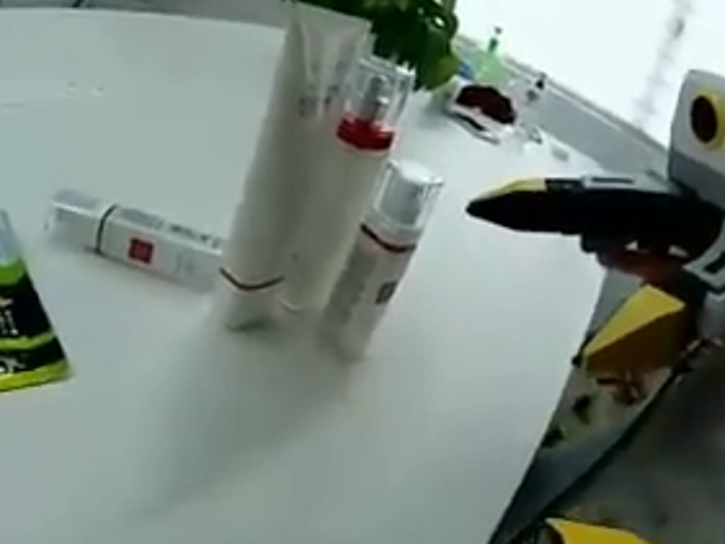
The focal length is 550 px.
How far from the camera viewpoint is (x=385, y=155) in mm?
328

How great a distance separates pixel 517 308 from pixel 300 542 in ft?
1.150

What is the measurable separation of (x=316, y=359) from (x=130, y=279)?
0.127m

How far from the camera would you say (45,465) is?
0.631 feet

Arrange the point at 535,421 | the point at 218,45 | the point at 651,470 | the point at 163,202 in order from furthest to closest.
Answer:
1. the point at 218,45
2. the point at 163,202
3. the point at 535,421
4. the point at 651,470

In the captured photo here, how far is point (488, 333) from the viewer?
447mm

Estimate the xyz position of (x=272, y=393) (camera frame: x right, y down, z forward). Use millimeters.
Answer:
(-48, 66, 290)

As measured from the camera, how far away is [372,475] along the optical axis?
0.270m

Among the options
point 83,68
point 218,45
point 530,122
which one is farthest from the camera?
point 530,122

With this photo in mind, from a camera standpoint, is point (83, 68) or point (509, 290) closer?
point (509, 290)

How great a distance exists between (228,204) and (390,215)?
8.00 inches

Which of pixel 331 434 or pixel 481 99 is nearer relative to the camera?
pixel 331 434

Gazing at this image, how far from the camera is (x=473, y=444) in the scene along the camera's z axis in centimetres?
32.4

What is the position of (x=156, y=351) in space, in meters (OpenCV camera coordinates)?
(-0.111, 0.044, 0.279)

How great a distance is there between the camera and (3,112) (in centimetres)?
45.1

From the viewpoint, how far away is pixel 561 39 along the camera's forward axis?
2239mm

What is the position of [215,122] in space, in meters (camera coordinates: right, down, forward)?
(-0.172, -0.182, 0.625)

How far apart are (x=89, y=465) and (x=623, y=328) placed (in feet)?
0.738

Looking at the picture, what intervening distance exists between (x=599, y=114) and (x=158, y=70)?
208.5cm

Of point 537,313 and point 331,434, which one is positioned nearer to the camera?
point 331,434

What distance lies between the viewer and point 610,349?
18.8 centimetres

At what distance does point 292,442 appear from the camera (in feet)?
0.879

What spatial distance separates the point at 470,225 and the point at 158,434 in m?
0.496
